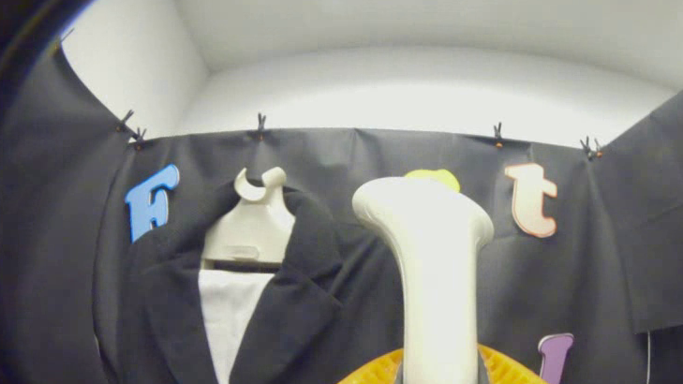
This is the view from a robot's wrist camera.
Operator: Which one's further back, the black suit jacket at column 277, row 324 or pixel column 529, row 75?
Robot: That's pixel column 529, row 75.
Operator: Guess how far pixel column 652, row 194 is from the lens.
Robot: It's about 51.9 centimeters away.
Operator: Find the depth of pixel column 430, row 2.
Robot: About 142.5 centimeters from the camera.
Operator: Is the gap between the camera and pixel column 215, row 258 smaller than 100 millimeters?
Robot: No.
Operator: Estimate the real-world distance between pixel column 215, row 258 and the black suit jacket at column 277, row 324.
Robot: Looks like 11.4 centimeters.
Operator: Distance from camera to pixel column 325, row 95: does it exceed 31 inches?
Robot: Yes.
